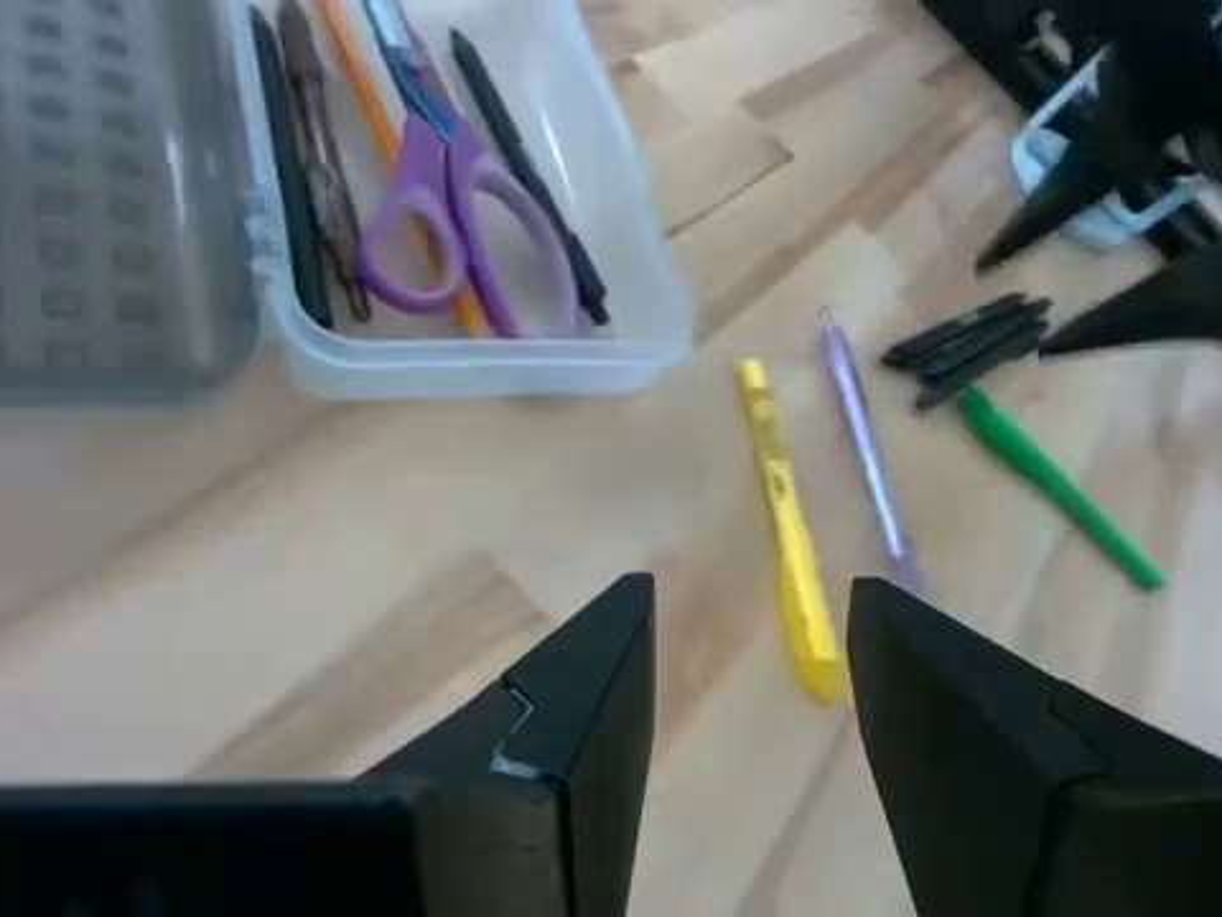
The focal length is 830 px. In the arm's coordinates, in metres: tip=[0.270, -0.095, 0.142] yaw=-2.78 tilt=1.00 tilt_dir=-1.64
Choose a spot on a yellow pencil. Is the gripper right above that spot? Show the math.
Yellow pencil: at (805, 612)
Going straight down, the gripper lands at: (419, 775)
Offset right in the image ≈ 0.123 m
Offset up in the image ≈ 0.063 m
Image right, in the arm's axes = (cos(yaw), sin(yaw)) = (cos(-2.78), sin(-2.78)) = (-0.935, -0.354)
Image up, in the arm's axes = (-sin(yaw), cos(yaw)) = (0.354, -0.935)
Move = offset right * image right + offset up * image up = 0.123 * (-0.935, -0.354) + 0.063 * (0.354, -0.935) = (-0.093, -0.102) m
Target = tip + move = (0.270, -0.095) + (-0.093, -0.102) = (0.177, -0.197) m
Distance to move = sqrt((-0.093)^2 + (-0.102)^2) = 0.138 m
Lined up (within 0.02 m)? 0.138 >= 0.02, so no
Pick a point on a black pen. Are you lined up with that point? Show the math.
Black pen: at (589, 284)
Going straight down, the gripper lands at: (419, 775)
Offset right in the image ≈ 0.034 m
Offset up in the image ≈ 0.177 m
Image right, in the arm's axes = (cos(yaw), sin(yaw)) = (cos(-2.78), sin(-2.78)) = (-0.935, -0.354)
Image up, in the arm's axes = (-sin(yaw), cos(yaw)) = (0.354, -0.935)
Move = offset right * image right + offset up * image up = 0.034 * (-0.935, -0.354) + 0.177 * (0.354, -0.935) = (0.031, -0.178) m
Target = tip + move = (0.270, -0.095) + (0.031, -0.178) = (0.301, -0.273) m
Distance to move = sqrt(0.031^2 + (-0.178)^2) = 0.181 m
Lined up (within 0.02 m)? 0.181 >= 0.02, so no
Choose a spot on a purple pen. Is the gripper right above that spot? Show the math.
Purple pen: at (833, 340)
Going straight down, the gripper lands at: (419, 775)
Offset right in the image ≈ 0.153 m
Offset up in the image ≈ 0.199 m
Image right, in the arm's axes = (cos(yaw), sin(yaw)) = (cos(-2.78), sin(-2.78)) = (-0.935, -0.354)
Image up, in the arm's axes = (-sin(yaw), cos(yaw)) = (0.354, -0.935)
Move = offset right * image right + offset up * image up = 0.153 * (-0.935, -0.354) + 0.199 * (0.354, -0.935) = (-0.073, -0.240) m
Target = tip + move = (0.270, -0.095) + (-0.073, -0.240) = (0.197, -0.335) m
Distance to move = sqrt((-0.073)^2 + (-0.240)^2) = 0.251 m
Lined up (within 0.02 m)? 0.251 >= 0.02, so no
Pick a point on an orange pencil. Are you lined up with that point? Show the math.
Orange pencil: at (464, 306)
Going straight down, the gripper lands at: (419, 775)
Offset right in the image ≈ -0.009 m, ignoring height (the point only appears right of the landing spot because of the viewpoint)
Offset up in the image ≈ 0.152 m
Image right, in the arm's axes = (cos(yaw), sin(yaw)) = (cos(-2.78), sin(-2.78)) = (-0.935, -0.354)
Image up, in the arm's axes = (-sin(yaw), cos(yaw)) = (0.354, -0.935)
Move = offset right * image right + offset up * image up = -0.009 * (-0.935, -0.354) + 0.152 * (0.354, -0.935) = (0.062, -0.139) m
Target = tip + move = (0.270, -0.095) + (0.062, -0.139) = (0.332, -0.234) m
Distance to move = sqrt(0.062^2 + (-0.139)^2) = 0.152 m
Lined up (within 0.02 m)? 0.152 >= 0.02, so no
